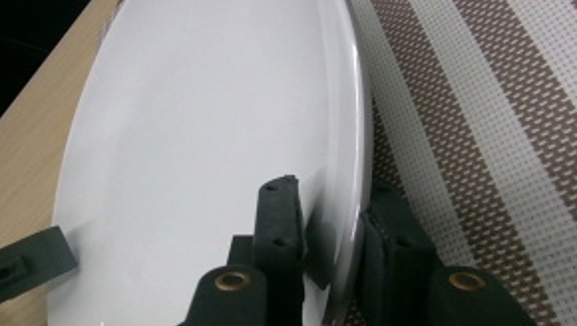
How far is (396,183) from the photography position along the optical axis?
4.97 inches

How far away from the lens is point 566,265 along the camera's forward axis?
3.58 inches

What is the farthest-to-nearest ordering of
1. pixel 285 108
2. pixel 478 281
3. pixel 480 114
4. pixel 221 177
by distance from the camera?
pixel 221 177 > pixel 285 108 > pixel 480 114 > pixel 478 281

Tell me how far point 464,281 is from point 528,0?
9.1 cm

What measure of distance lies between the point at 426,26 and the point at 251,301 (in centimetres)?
11.2

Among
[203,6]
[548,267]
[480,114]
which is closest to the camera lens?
[548,267]

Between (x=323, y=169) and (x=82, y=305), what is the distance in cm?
15.8

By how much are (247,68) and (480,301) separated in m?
0.132

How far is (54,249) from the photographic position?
206 mm

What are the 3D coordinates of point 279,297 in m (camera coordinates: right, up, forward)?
(-0.002, -0.023, 0.072)

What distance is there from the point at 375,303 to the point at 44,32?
198.4cm

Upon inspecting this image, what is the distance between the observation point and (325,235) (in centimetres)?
9.0

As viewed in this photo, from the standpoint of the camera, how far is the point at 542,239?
0.096 m

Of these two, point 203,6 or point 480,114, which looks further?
point 203,6

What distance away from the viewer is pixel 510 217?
0.102m

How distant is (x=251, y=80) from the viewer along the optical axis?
16.8 cm

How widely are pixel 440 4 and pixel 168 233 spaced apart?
13.7 centimetres

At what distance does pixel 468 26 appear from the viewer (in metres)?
0.129

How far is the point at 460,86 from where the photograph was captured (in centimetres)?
12.4

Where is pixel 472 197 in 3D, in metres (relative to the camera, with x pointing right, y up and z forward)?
(0.047, -0.009, 0.110)

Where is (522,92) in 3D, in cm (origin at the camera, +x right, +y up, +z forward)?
(6.0, 1.8, 11.1)

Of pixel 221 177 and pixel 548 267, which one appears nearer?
pixel 548 267

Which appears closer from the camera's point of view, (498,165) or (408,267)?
(408,267)
